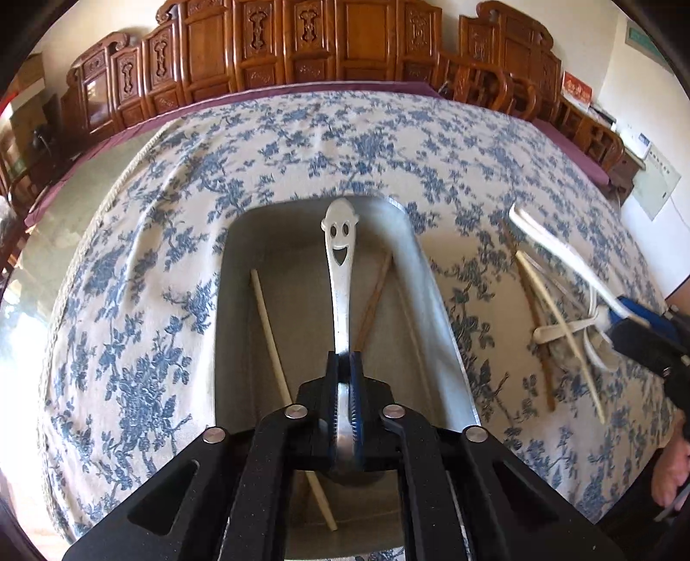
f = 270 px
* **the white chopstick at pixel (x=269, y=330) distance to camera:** 18 cm
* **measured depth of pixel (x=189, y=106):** 81 cm
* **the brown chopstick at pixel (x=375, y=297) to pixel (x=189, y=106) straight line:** 126 cm
